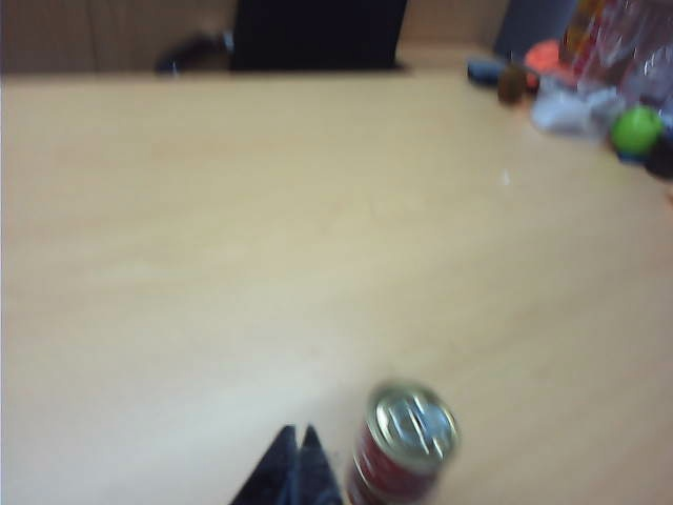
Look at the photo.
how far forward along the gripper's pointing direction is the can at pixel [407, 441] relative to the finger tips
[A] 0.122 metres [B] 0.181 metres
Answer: A
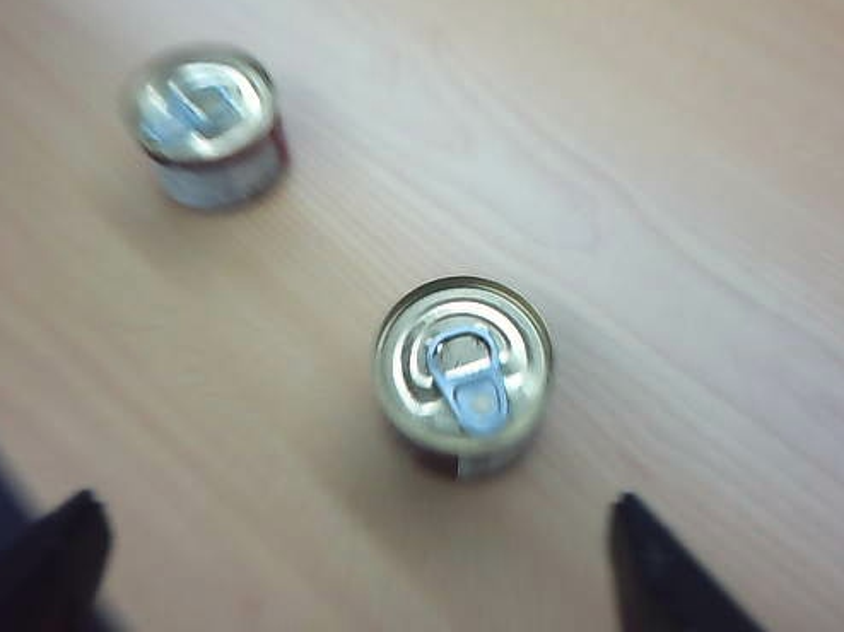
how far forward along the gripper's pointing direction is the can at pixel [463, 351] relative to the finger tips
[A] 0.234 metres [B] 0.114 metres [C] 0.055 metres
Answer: B
